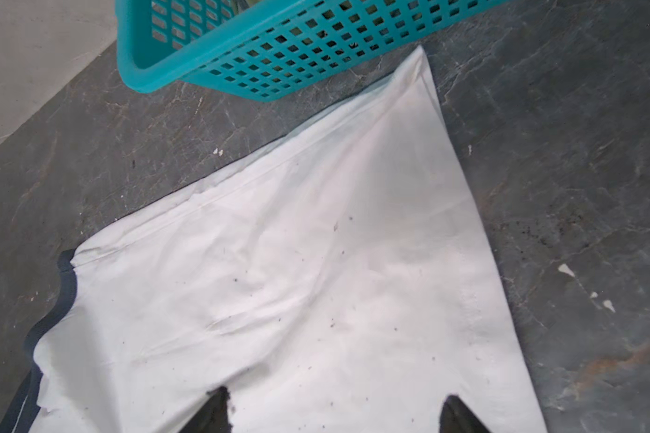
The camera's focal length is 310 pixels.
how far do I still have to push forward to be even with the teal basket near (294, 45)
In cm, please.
The teal basket near (294, 45) is 16.4 centimeters ahead.
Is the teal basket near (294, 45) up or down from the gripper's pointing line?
You'd move up.
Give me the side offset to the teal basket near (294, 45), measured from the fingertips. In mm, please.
I'd say 24 millimeters to the left.
